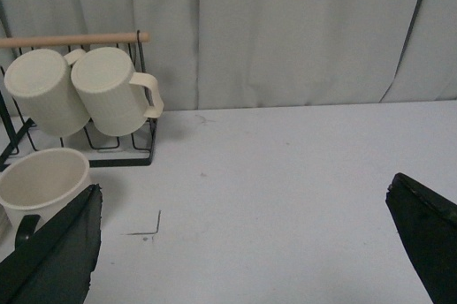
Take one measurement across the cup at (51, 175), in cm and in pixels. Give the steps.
Actual size ≈ 9.3 cm
Opposite edges: (5, 210), (81, 154)
Size in the image = √((81 − 5)² + (210 − 154)²) = 94 px
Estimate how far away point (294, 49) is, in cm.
55.5
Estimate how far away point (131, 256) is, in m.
0.38
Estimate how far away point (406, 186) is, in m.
0.09
